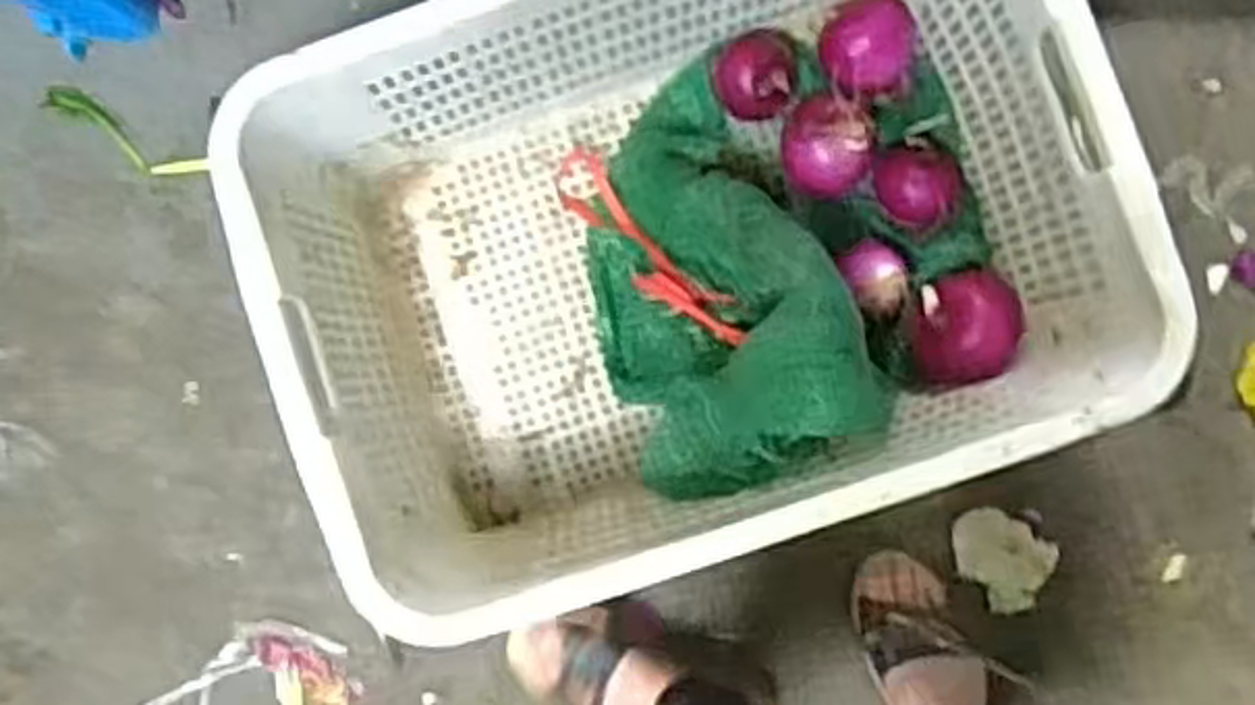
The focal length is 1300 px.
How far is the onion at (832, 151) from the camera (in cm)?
109.9
